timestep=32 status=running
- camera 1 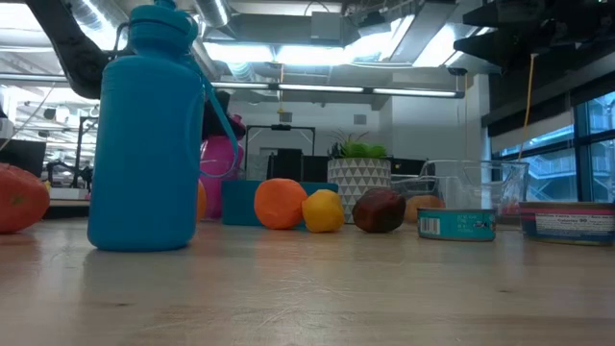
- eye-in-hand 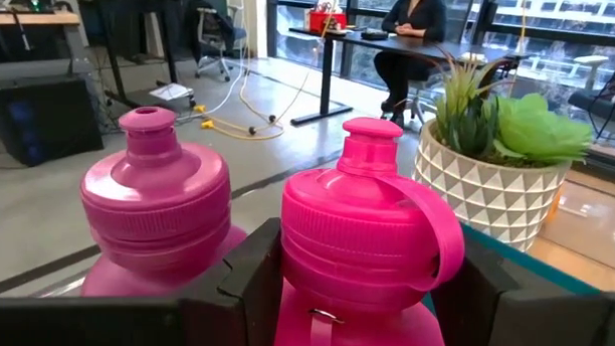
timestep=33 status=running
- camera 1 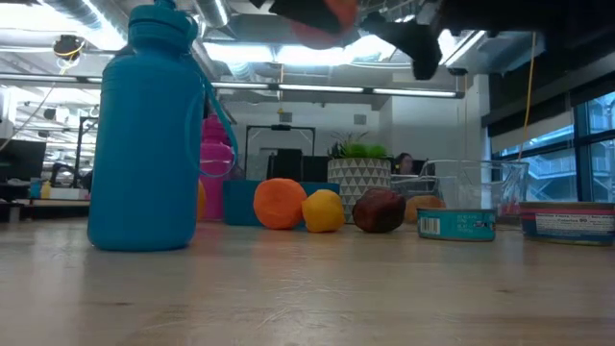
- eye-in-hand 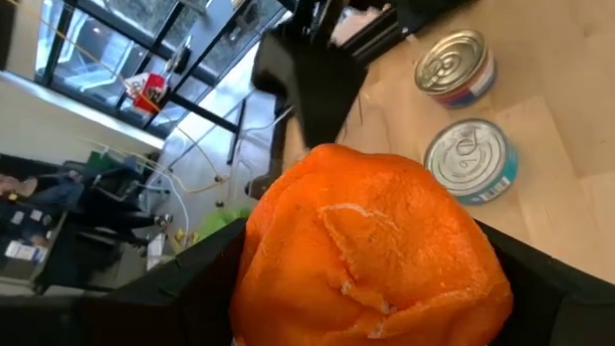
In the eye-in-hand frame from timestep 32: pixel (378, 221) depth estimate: 74mm
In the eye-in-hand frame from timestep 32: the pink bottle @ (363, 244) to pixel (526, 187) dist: 240mm
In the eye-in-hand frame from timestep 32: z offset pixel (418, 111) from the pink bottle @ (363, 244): 3019mm
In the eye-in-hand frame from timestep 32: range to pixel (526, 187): 253mm
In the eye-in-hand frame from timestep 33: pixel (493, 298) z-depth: 63mm
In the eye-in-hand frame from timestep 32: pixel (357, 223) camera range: 75mm
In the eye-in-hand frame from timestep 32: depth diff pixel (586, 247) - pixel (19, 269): -1052mm
